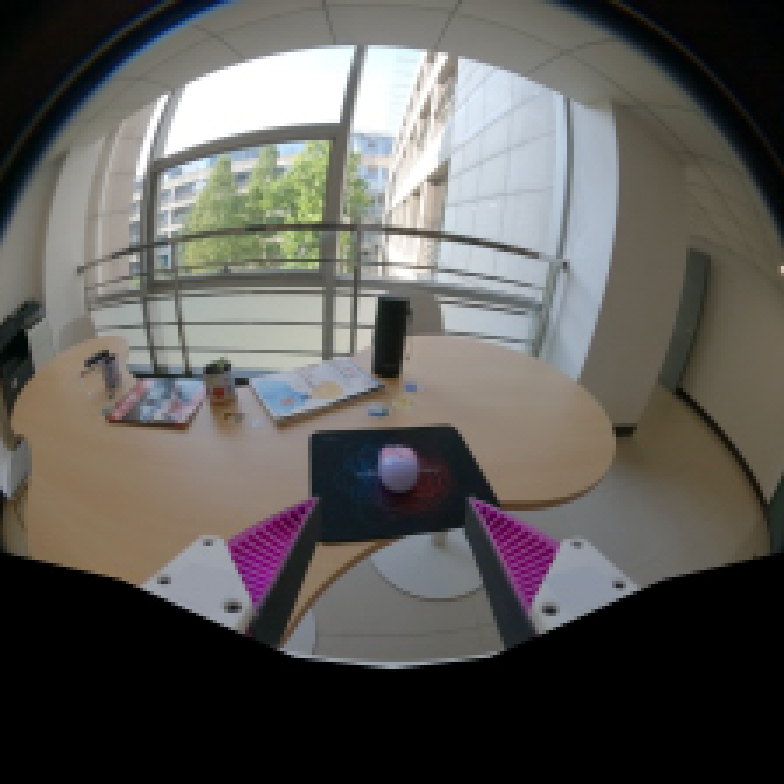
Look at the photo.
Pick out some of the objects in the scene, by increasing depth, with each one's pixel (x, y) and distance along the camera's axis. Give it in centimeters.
black mouse pad: [355, 509]; 43.0 cm
pink computer mouse: [397, 467]; 46.3 cm
colorful magazine: [155, 400]; 58.6 cm
colorful magazine: [320, 386]; 71.3 cm
black cylindrical speaker: [390, 316]; 73.2 cm

